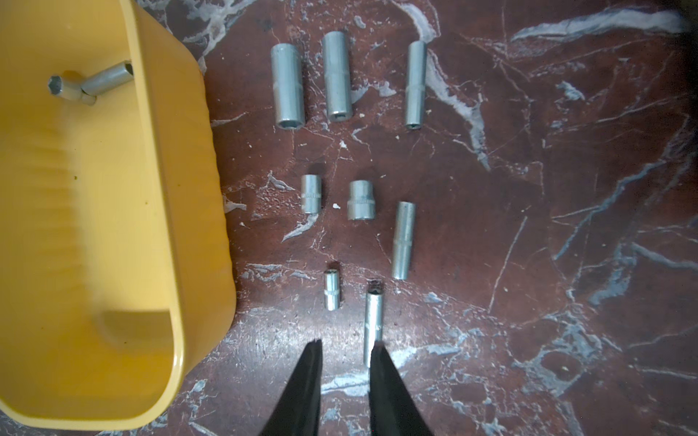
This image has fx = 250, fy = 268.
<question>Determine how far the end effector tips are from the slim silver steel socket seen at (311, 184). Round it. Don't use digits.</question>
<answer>ten centimetres</answer>
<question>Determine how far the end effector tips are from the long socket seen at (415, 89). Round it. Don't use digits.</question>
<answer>fourteen centimetres</answer>
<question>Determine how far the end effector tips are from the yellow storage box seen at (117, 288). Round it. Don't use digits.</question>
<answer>twenty-three centimetres</answer>
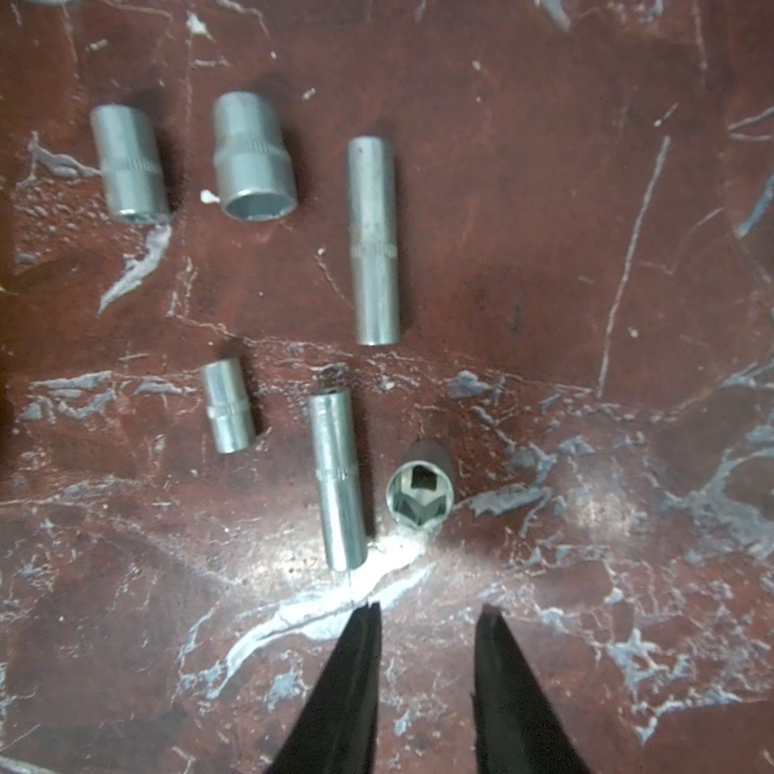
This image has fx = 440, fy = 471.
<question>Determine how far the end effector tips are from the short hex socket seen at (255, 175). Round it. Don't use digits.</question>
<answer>ten centimetres</answer>
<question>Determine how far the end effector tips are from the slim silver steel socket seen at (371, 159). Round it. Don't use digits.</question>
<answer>ten centimetres</answer>
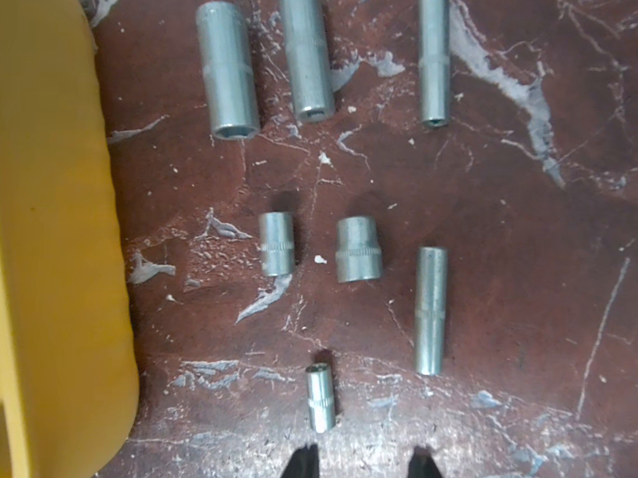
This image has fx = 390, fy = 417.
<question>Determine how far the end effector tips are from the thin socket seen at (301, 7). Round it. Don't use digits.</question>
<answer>fifteen centimetres</answer>
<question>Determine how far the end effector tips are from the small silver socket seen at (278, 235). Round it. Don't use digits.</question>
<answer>nine centimetres</answer>
